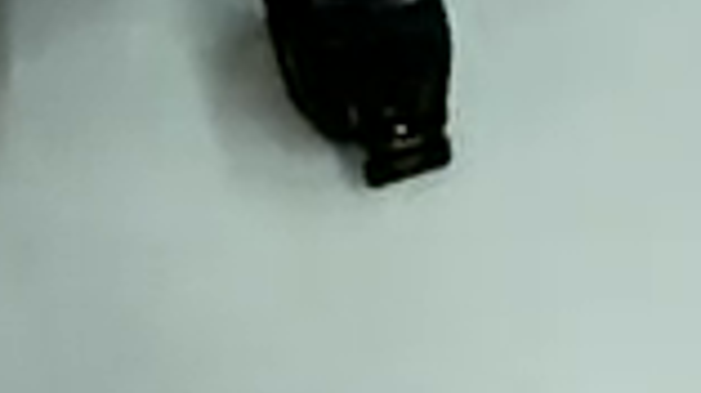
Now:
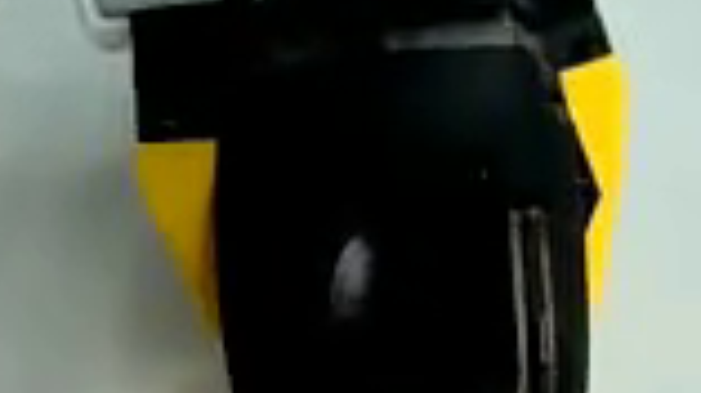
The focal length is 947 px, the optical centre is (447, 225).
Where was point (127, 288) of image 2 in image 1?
[135, 24]
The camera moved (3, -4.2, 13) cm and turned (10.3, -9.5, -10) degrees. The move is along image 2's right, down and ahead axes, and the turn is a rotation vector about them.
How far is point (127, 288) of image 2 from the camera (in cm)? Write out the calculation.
In image 1: (135, 24)
Lens distortion: too large to triangulate
Depth by eye: about 22.5 cm
